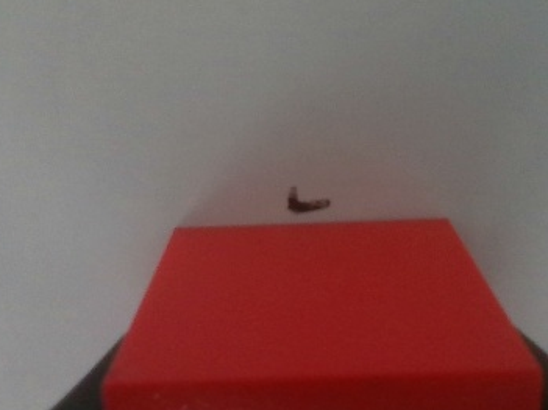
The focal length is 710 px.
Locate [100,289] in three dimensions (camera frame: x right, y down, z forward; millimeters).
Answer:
(-31, 15, 130)

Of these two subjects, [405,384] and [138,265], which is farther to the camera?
[138,265]

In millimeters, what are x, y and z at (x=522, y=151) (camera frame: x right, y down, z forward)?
(45, -10, 126)

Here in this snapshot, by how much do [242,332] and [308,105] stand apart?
0.045 metres

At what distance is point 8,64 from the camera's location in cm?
11.7

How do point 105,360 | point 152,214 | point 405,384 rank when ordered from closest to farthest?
point 405,384 < point 105,360 < point 152,214

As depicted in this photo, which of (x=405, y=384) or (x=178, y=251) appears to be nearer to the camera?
(x=405, y=384)

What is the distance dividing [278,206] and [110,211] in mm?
30

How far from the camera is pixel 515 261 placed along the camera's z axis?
13.2 centimetres

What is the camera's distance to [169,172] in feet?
0.407

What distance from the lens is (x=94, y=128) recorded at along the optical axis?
0.121m

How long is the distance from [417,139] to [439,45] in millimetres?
16

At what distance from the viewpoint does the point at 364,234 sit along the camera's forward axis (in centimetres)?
12.4

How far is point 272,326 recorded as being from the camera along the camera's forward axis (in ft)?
0.309

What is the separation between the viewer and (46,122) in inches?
4.74

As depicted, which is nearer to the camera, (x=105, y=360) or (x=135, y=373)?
(x=135, y=373)

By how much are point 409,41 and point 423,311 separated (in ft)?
0.157

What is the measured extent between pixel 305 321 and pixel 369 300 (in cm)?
1.1

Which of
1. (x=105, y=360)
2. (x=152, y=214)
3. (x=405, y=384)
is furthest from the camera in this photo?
(x=152, y=214)

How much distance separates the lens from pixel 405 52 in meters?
0.120

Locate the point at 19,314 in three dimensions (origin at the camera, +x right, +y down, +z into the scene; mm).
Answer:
(-46, 20, 131)

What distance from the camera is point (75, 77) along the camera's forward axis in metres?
0.118

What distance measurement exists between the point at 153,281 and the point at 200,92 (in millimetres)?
33
